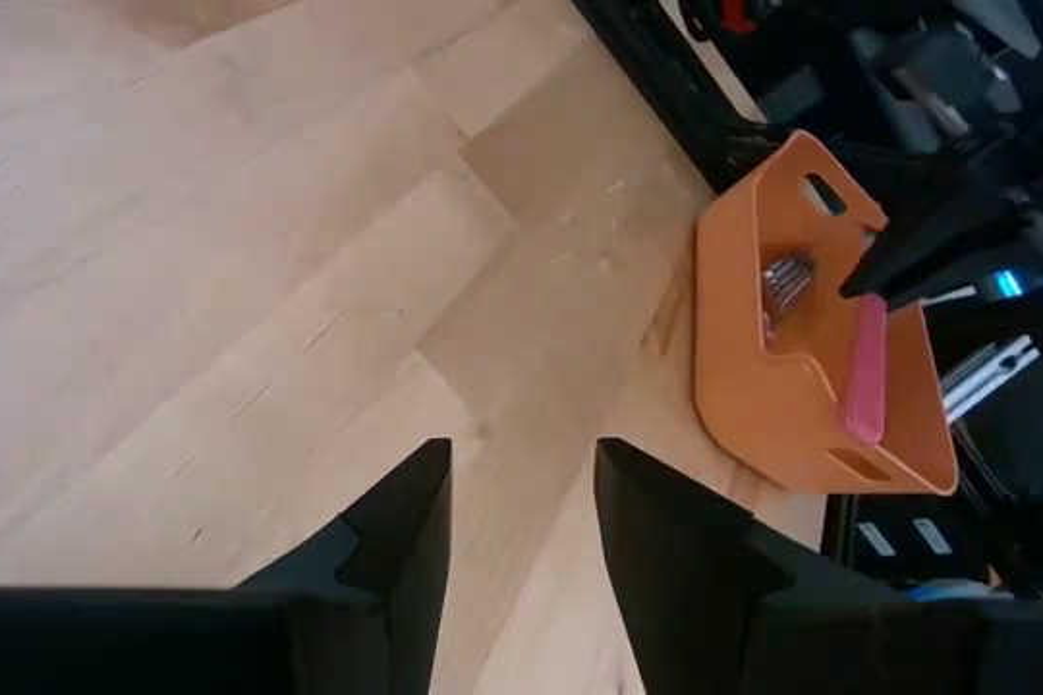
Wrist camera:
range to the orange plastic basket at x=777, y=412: 12.3 inches
